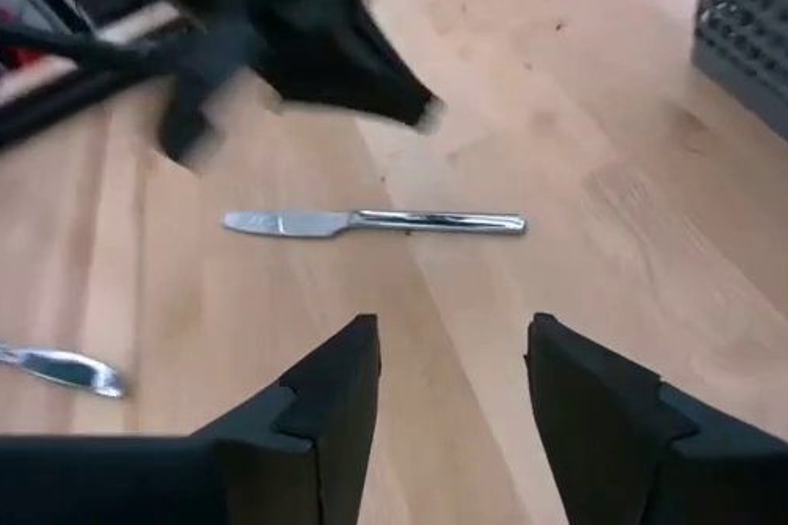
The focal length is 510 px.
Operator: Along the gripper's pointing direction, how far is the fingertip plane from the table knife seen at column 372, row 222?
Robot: 214 mm.
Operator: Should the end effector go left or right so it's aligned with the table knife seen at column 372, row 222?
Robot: The table knife seen at column 372, row 222? left.
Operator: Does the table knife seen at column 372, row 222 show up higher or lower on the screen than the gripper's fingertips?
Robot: The table knife seen at column 372, row 222 is higher in the picture.
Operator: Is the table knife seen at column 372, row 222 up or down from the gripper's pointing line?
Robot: You'd move down.
